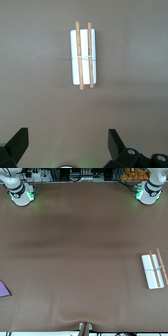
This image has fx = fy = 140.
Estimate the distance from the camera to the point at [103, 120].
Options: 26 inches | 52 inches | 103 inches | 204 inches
26 inches
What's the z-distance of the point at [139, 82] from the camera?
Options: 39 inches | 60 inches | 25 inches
25 inches
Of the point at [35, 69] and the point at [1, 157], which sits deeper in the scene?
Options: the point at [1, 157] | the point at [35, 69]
the point at [35, 69]
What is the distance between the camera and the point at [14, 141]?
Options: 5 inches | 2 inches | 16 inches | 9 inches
5 inches
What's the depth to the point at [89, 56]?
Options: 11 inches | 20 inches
20 inches
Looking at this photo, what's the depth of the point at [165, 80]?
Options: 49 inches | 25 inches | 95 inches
25 inches
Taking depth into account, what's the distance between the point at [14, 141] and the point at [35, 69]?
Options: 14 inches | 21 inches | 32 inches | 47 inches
21 inches
